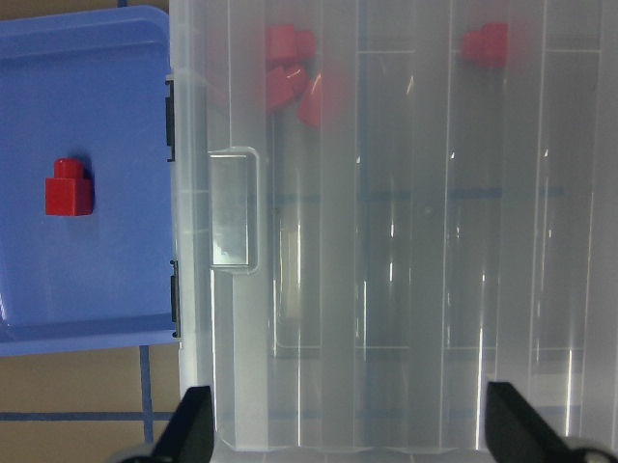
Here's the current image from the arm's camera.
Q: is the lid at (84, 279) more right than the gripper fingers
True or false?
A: False
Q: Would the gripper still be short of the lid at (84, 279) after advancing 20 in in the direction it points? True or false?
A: False
